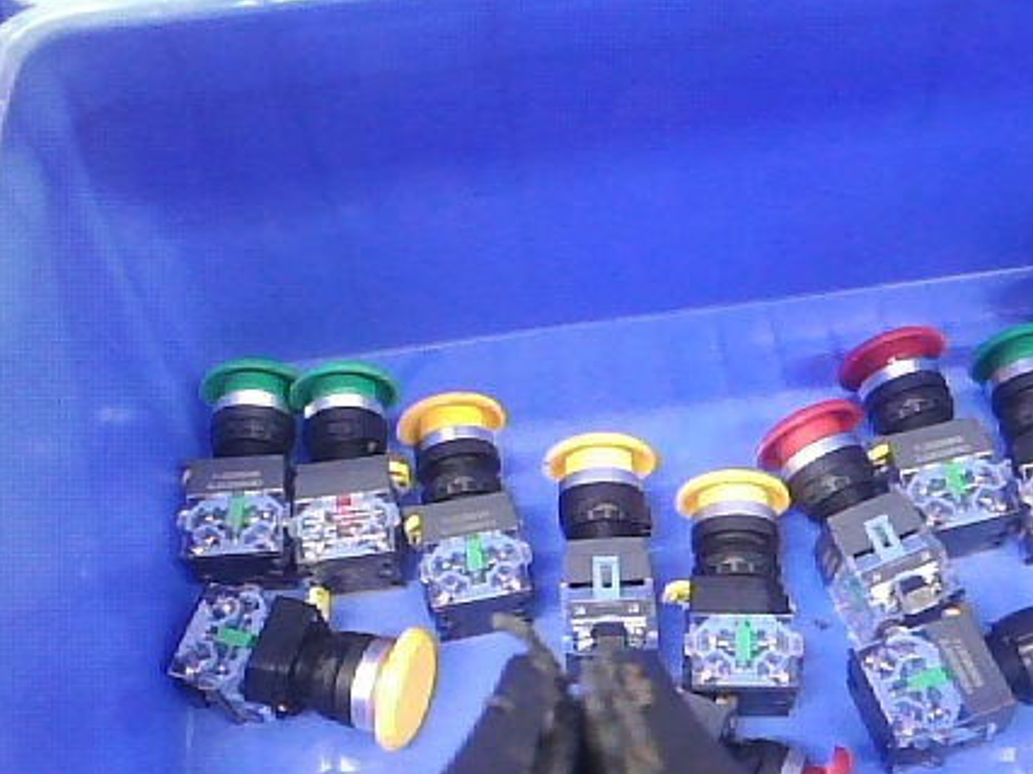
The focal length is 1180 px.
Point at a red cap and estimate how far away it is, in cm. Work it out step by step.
Pixel: (898, 344)
Edges: (839, 374), (939, 332)
Span in the image = √((939 − 839)² + (374 − 332)²) = 108 px
Real span ≈ 3.6 cm
Distance = focal length × real span / span in the image = 1180 × 3.6 / 108 = 39.3 cm
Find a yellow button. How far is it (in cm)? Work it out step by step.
Pixel: (410, 671)
Edges: (383, 748), (422, 631)
Span in the image = √((422 − 383)² + (748 − 631)²) = 123 px
Real span ≈ 3.7 cm
Distance = focal length × real span / span in the image = 1180 × 3.7 / 123 = 35.5 cm
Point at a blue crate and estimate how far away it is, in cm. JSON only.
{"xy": [618, 199], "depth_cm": 40.8}
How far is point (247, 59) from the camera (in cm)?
34.4
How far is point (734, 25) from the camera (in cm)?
35.3
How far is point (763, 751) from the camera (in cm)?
34.8
